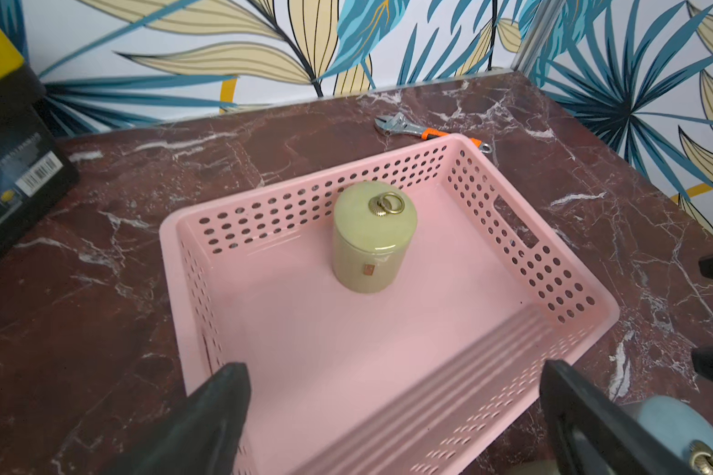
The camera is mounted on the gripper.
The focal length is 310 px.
camera view, up or down, to get the fingers pointed at the basket at pixel (392, 378)
down
Left or right: where is the pale green tea canister at pixel (374, 211) relative to the jaws?
left
